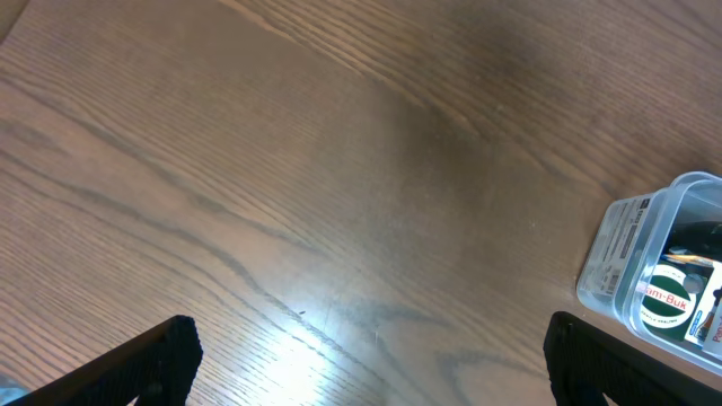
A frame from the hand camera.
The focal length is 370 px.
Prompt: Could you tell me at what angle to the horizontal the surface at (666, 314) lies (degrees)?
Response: 6

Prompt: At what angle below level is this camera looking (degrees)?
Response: 84

